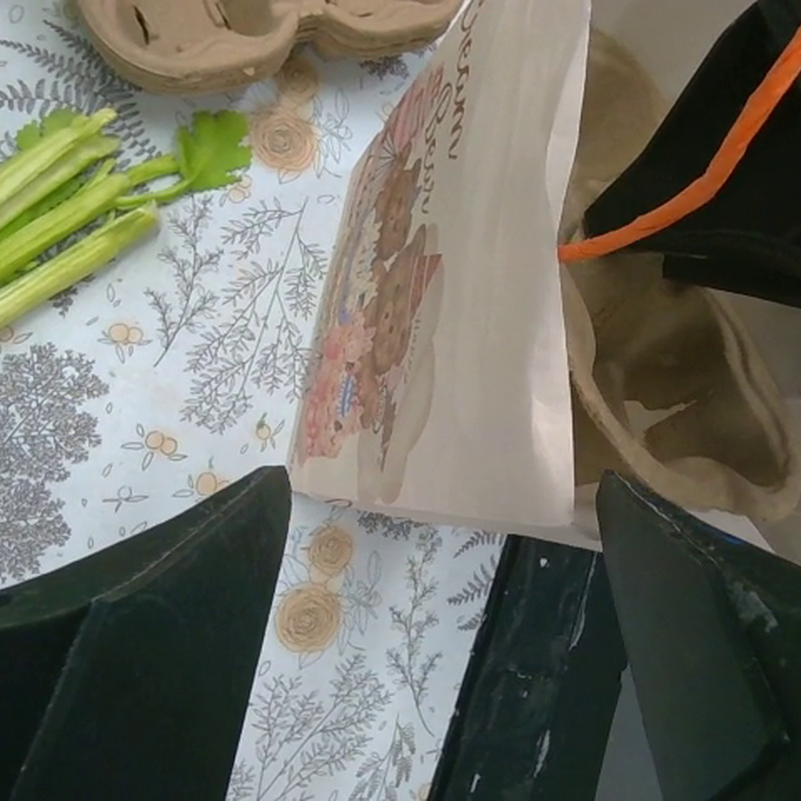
Question: Operator question: is the brown pulp cup carrier at pixel (241,50) to the gripper's left in this view?
Answer: Yes.

Question: Along the gripper's pointing direction, would the brown pulp cup carrier at pixel (241,50) lie beyond a 11 cm advance?
Answer: Yes.

